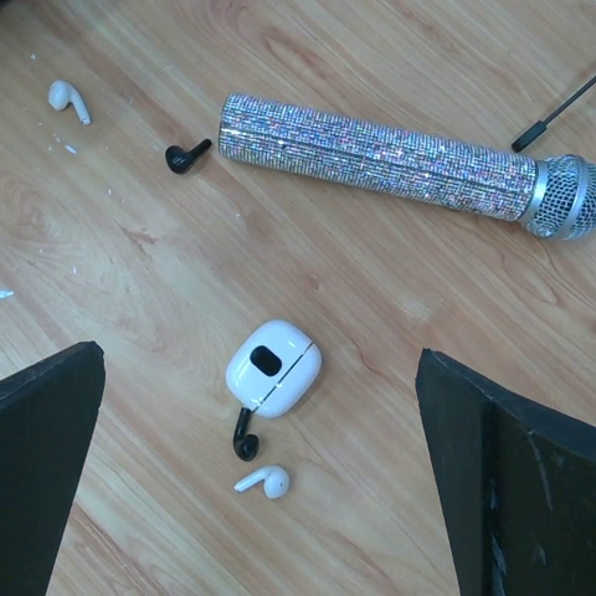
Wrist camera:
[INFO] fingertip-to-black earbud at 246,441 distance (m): 0.173
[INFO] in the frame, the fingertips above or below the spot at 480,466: above
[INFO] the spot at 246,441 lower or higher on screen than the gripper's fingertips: lower
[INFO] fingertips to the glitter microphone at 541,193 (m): 0.231
